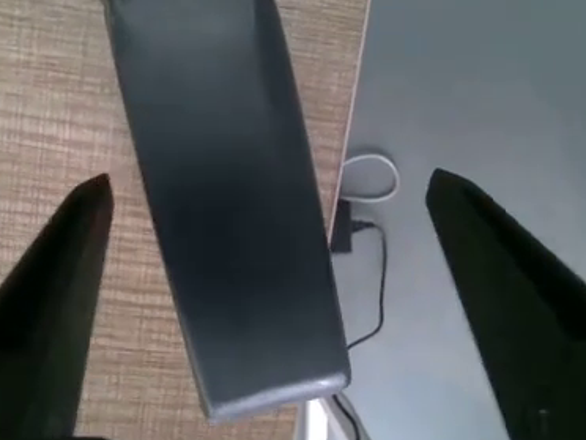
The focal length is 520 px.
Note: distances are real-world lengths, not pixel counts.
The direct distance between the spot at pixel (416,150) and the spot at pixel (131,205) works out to 87.6 centimetres.
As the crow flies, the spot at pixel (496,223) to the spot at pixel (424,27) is 93.1 centimetres.
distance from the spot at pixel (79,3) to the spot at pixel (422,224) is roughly 91.1 centimetres
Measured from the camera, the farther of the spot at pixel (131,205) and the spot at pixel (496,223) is the spot at pixel (131,205).
